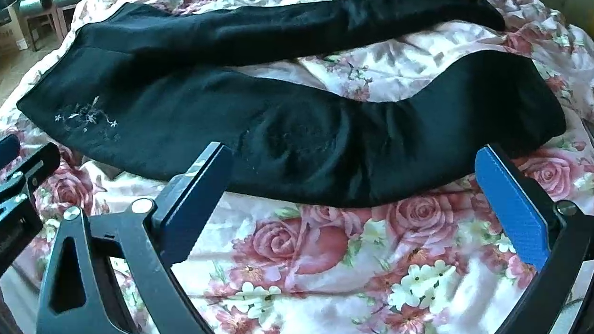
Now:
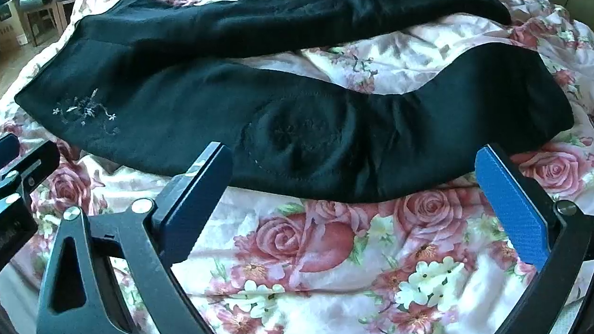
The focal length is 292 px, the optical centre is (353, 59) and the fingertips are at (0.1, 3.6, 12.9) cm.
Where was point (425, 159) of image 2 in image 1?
[417, 165]
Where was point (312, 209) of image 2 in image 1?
[306, 213]
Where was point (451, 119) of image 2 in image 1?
[443, 125]
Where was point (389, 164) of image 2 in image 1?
[381, 170]
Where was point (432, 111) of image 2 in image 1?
[425, 117]
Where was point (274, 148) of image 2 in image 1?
[270, 155]
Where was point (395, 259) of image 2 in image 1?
[387, 262]
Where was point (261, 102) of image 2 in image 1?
[258, 109]
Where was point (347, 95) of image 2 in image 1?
[341, 102]
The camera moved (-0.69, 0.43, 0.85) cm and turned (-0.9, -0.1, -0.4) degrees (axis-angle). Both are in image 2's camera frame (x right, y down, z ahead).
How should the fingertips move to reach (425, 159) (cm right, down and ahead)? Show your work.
Match in image 1: (417, 165)
Lens distortion: small
With the camera's turn undone = (417, 165) rotated by (0.9, 0.1, 0.4) degrees = (416, 160)
Shift in x = 416 - 425 = -9 px, too small to triangulate
Estimated depth ≈ 26.9 cm
Right of the camera ≈ 7.1 cm
Down from the camera ≈ 9.9 cm
Offset = (right, down, depth) - fingertips = (7.1, 9.9, 26.9) - (0.1, 3.6, 12.9) = (7.0, 6.3, 14.0) cm
Between the fingers? no
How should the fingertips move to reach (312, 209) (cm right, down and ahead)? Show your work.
Match in image 1: (306, 213)
Lens distortion: too large to triangulate
Estimated depth ≈ 24.2 cm
Right of the camera ≈ -3.8 cm
Down from the camera ≈ 13.8 cm
Offset = (right, down, depth) - fingertips = (-3.8, 13.8, 24.2) - (0.1, 3.6, 12.9) = (-3.9, 10.2, 11.3) cm
Between the fingers? no
